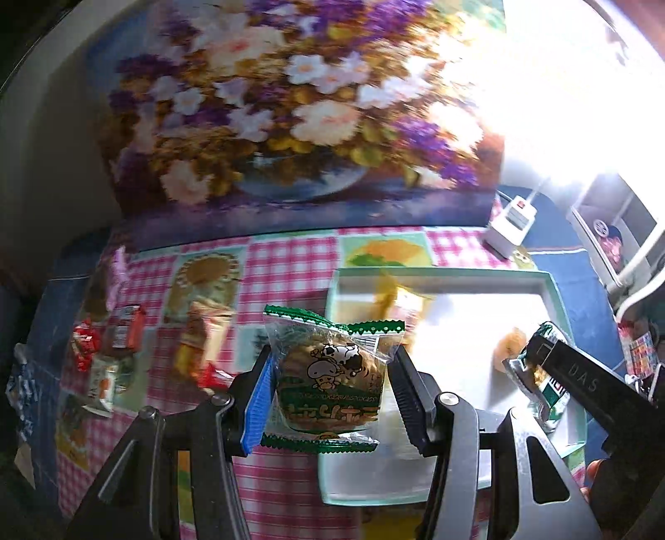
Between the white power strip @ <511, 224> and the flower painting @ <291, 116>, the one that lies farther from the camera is the white power strip.
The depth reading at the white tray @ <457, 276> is 0.270 metres.
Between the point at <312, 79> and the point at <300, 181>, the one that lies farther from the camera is the point at <300, 181>.
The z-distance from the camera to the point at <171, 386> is 0.237 metres.
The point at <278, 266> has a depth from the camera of 0.318 metres.
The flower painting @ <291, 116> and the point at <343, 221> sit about 0.156 metres from each other.
